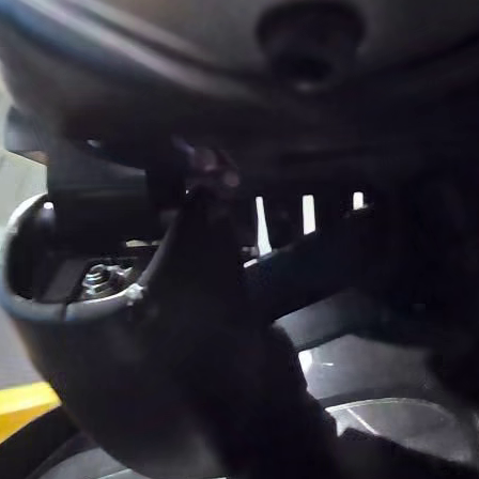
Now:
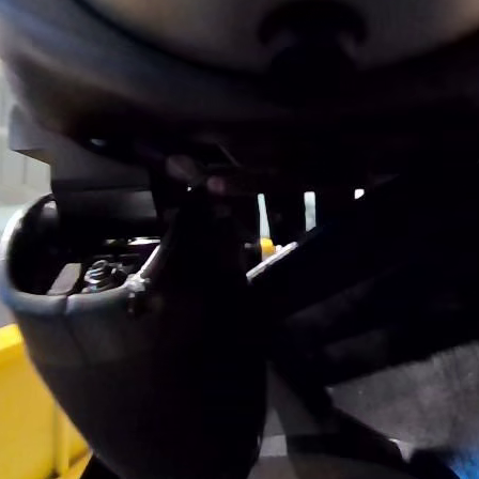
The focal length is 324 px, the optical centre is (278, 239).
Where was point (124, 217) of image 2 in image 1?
on the gripper
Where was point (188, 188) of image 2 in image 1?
on the gripper
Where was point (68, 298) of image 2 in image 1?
on the gripper
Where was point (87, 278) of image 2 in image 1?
on the gripper
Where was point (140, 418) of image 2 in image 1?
on the gripper
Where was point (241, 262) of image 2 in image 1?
on the gripper
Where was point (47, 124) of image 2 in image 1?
on the gripper
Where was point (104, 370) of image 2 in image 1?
on the gripper
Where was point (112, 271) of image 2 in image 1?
on the gripper
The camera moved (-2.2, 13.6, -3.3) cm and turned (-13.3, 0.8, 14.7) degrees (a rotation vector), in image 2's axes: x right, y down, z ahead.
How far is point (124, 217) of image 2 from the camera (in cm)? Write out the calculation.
Same point in image 1: it moves with the camera, so can't triangulate
Depth by eye ~ 6.8 cm
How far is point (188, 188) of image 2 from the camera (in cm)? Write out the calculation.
Same point in image 1: it moves with the camera, so can't triangulate
Depth by eye ~ 7.4 cm
